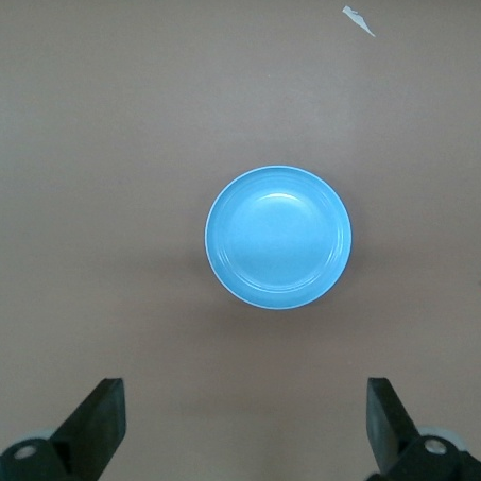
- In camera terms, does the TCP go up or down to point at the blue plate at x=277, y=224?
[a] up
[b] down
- a
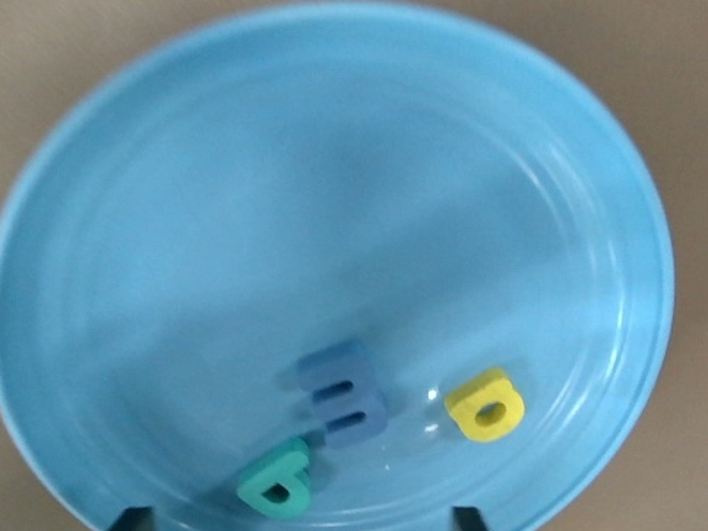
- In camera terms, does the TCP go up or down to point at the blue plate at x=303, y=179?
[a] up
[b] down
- a
